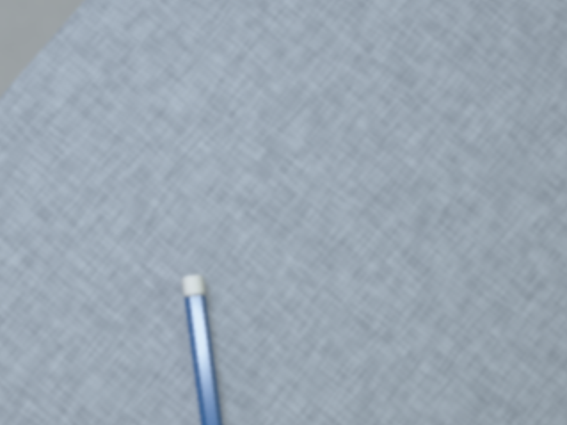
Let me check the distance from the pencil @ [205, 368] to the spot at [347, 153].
119 mm
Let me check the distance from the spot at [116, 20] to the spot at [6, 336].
154 mm
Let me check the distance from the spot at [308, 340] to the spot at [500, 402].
91 mm
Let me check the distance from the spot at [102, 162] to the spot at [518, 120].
195 mm
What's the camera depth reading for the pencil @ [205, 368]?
404 mm
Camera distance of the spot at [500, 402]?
431 mm
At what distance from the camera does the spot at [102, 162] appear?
417 mm
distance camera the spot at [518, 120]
448 mm
